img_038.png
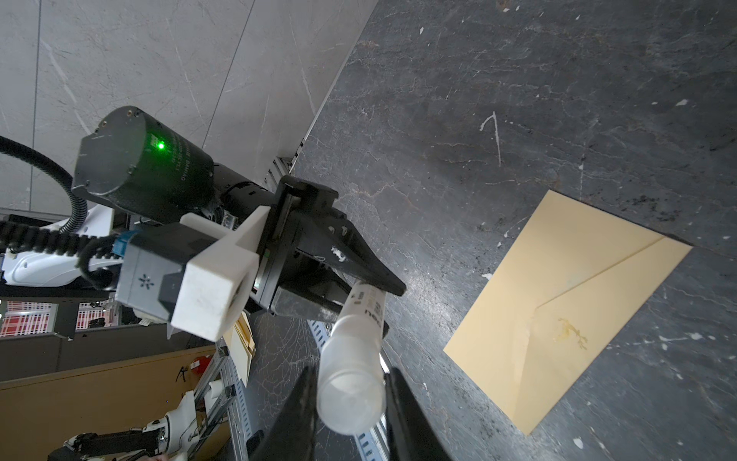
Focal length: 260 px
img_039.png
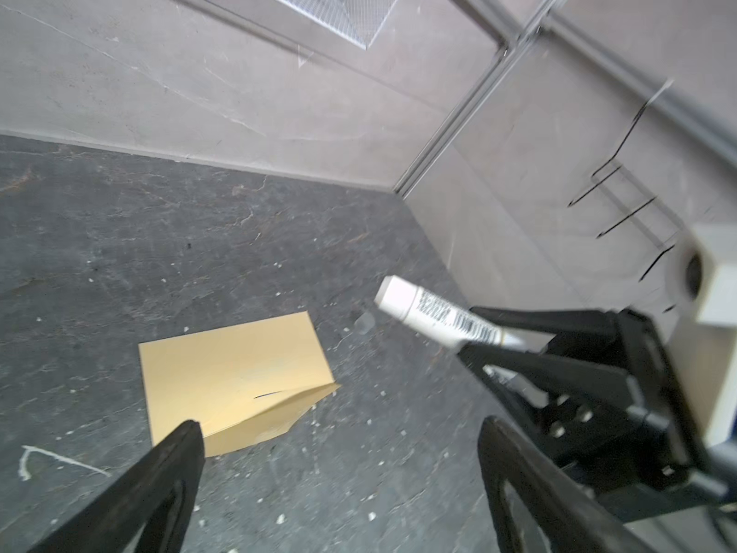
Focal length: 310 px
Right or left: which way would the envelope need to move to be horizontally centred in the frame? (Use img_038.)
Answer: Left.
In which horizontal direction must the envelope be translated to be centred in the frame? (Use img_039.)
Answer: Right.
